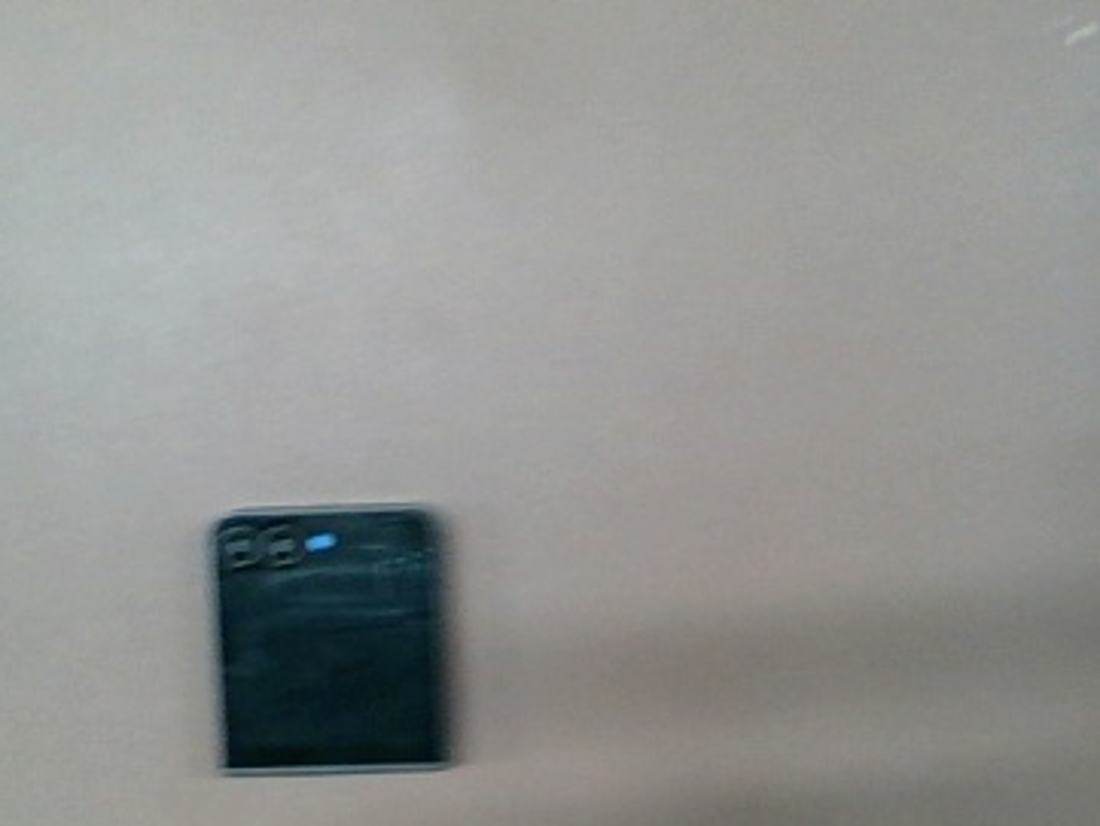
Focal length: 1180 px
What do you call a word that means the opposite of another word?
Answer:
An antonym
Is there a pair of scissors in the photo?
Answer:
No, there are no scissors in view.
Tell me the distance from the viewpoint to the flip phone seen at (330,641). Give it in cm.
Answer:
36.9 cm.
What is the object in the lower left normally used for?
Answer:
Making calls and sending messages
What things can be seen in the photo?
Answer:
A dark, folded-looking phone lies on a plain pale surface.
